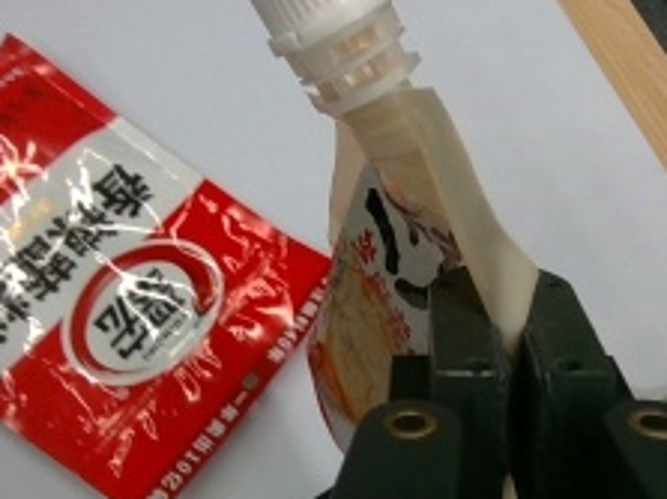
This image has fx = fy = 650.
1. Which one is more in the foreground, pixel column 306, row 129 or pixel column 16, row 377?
pixel column 16, row 377
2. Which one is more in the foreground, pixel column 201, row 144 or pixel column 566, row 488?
pixel column 566, row 488
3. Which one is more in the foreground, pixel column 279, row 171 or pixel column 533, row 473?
pixel column 533, row 473
